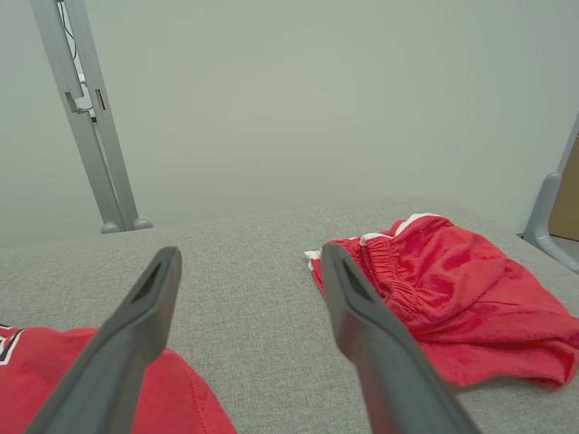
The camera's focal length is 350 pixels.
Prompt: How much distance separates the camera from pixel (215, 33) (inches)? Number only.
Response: 23.1

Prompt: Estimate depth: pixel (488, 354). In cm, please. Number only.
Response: 24.3

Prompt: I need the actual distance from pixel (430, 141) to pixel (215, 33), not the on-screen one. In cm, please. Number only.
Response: 48.0

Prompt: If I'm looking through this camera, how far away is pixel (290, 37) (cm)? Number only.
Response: 62.1

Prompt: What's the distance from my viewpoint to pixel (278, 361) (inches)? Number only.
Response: 9.7

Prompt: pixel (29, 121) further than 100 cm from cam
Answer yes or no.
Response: no

